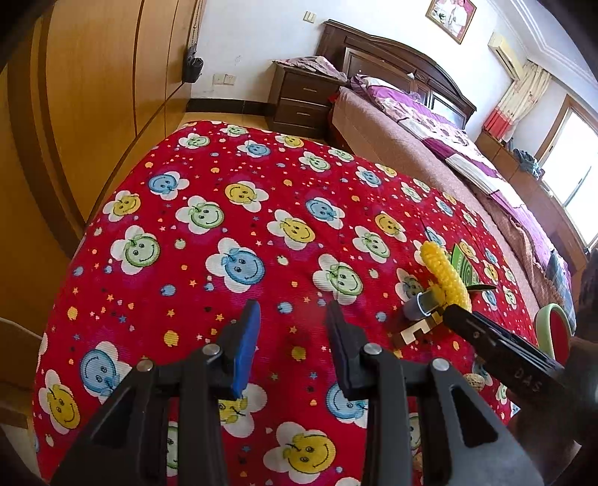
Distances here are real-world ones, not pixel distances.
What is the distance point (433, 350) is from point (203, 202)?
0.222 m

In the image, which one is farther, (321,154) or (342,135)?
(342,135)

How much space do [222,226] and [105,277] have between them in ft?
0.313

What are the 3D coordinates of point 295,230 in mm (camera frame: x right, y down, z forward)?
(-1, -13, 183)

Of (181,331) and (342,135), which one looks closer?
(181,331)

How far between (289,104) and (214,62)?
0.699m

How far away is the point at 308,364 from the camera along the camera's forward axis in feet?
0.397

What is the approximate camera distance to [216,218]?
0.170 metres

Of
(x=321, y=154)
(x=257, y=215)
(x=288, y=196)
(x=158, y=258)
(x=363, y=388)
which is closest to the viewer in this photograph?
(x=363, y=388)

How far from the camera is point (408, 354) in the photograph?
0.139 m

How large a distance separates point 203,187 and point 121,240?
0.284 ft

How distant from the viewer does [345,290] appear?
160mm

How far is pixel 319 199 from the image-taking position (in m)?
0.220

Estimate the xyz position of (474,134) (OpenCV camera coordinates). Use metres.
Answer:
(2.467, -1.565, 2.174)

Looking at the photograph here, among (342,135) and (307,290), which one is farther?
(342,135)

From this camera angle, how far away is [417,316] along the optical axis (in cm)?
15.0

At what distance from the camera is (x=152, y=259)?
132 mm

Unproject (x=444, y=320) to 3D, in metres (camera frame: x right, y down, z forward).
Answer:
(0.116, 0.057, 0.146)

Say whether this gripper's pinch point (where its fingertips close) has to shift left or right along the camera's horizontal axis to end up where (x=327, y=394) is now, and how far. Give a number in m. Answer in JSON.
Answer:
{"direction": "right", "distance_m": 0.018}

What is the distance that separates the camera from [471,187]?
789 mm

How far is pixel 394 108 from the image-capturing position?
1147mm

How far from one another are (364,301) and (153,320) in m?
0.140

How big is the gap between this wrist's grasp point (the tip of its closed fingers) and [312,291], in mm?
26

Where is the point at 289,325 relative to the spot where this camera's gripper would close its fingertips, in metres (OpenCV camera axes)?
(-0.004, 0.013, 0.004)

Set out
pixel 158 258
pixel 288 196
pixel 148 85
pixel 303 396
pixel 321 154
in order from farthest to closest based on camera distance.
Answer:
pixel 148 85
pixel 321 154
pixel 288 196
pixel 158 258
pixel 303 396

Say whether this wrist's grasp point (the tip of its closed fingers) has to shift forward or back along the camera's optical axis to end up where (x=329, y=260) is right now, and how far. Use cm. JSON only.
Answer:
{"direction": "forward", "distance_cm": 4.3}

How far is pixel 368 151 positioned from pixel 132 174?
117.8cm
